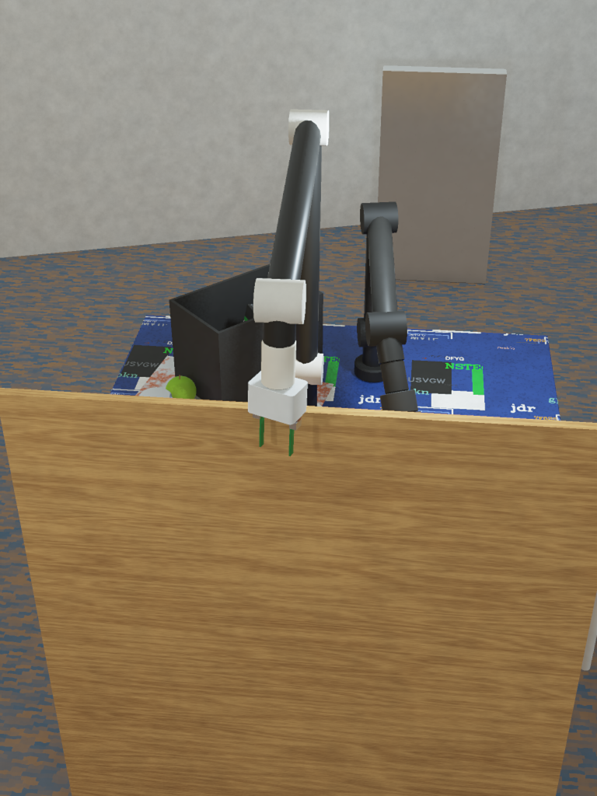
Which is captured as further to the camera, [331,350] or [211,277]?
[211,277]

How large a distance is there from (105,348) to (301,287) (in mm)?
2847

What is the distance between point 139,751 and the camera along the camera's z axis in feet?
7.917

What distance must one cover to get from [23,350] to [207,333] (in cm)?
217.0

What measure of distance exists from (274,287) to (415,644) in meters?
0.831

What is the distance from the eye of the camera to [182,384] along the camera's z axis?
253.2 centimetres

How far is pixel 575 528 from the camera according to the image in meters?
1.934

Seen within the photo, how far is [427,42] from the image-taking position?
4.972 meters

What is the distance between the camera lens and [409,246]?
4.817 m

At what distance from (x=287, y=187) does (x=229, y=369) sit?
617 mm

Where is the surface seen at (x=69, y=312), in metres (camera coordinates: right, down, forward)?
(-0.979, -0.364, 4.680)

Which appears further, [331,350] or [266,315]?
[331,350]

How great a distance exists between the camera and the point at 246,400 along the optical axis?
100.92 inches

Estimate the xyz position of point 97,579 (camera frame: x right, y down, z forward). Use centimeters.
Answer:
(-39.2, 35.4, 213.5)

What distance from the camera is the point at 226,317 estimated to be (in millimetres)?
2673

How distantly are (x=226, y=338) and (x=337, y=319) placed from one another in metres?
2.217

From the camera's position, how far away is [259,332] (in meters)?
2.492

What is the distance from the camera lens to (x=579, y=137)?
539.0cm

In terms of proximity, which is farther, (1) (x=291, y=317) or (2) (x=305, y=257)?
(2) (x=305, y=257)

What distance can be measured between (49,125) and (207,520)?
328.8 cm

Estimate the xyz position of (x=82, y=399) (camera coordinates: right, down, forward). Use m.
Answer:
(-0.374, 0.002, 1.897)

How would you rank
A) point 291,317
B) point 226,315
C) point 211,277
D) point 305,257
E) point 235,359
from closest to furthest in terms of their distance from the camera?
point 291,317, point 305,257, point 235,359, point 226,315, point 211,277

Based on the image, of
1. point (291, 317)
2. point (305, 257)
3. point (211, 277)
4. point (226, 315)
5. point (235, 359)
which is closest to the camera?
point (291, 317)
